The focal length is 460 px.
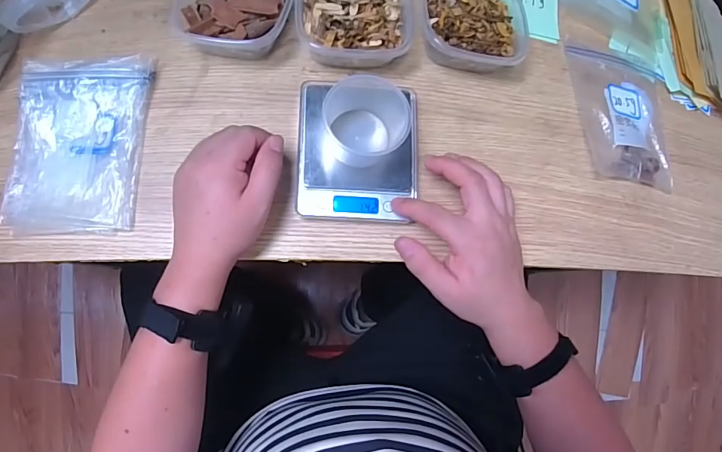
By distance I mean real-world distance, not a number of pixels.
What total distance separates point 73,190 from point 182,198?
5.31 inches

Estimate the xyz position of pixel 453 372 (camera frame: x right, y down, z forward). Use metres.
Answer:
(0.121, 0.183, 0.563)

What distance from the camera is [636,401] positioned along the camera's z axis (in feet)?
3.88

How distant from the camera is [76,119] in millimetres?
396

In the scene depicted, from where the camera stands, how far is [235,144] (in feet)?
1.17

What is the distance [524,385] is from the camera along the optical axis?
39.8cm

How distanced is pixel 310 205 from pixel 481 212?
15.0cm

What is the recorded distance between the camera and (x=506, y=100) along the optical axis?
463 mm

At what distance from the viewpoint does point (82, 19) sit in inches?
16.72

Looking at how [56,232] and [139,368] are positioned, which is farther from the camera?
[56,232]

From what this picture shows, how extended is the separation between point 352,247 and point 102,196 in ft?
0.79

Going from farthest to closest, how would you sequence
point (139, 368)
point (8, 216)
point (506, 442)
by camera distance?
1. point (506, 442)
2. point (8, 216)
3. point (139, 368)

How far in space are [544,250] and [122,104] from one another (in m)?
0.44

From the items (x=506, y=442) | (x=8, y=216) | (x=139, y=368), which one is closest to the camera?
(x=139, y=368)

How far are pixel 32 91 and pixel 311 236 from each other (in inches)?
13.17

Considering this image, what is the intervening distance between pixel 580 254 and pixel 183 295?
0.39 meters

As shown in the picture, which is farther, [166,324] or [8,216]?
[8,216]

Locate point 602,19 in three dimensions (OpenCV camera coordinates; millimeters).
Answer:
(307, -267, 486)

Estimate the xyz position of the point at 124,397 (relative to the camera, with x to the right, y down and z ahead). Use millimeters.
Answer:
(-191, 135, 320)

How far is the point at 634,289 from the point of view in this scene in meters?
1.20

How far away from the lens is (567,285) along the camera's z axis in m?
1.20

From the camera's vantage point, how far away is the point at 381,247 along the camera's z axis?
42.7 cm

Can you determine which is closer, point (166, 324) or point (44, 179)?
point (166, 324)
